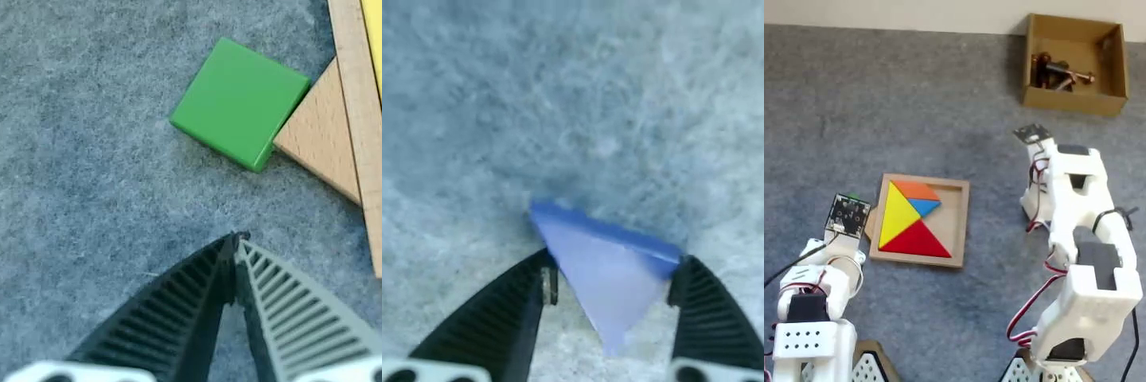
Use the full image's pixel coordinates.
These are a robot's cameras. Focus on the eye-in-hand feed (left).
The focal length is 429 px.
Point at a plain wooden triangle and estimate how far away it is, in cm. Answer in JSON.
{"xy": [323, 135], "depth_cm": 13.7}
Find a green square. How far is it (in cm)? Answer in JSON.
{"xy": [239, 100], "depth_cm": 14.5}
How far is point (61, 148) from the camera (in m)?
0.174
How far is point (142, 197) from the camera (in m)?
0.160
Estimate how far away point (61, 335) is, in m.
0.159
